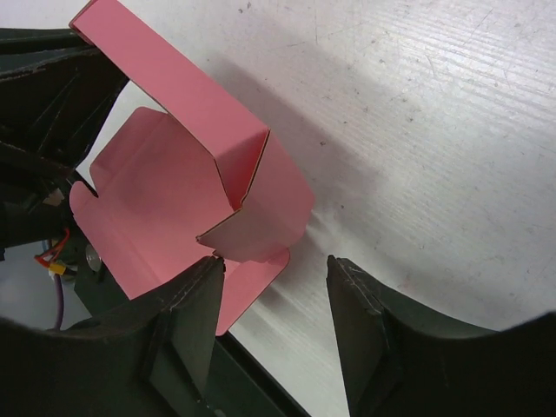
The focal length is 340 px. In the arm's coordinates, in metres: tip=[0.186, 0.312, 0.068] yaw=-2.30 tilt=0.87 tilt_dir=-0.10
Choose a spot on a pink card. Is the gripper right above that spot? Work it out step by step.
Pink card: pixel (232, 188)
Going straight down, the gripper lands at: (333, 221)
Error right in the image ~ 0.002 m
Error up in the image ~ 0.030 m
Image right, in the arm's axes = (cos(yaw), sin(yaw)) = (cos(-2.30), sin(-2.30)) = (-0.666, -0.746)
Image up, in the arm's axes = (-sin(yaw), cos(yaw)) = (0.746, -0.666)
Move = error right * image right + error up * image up = 0.002 * (-0.666, -0.746) + 0.030 * (0.746, -0.666) = (0.021, -0.021) m
New position = tip + move = (0.186, 0.312) + (0.021, -0.021) = (0.207, 0.291) m
Length of the move = sqrt(0.021**2 + (-0.021)**2) = 0.030 m
Lined up (within 0.02 m)? 0.030 >= 0.02, so no
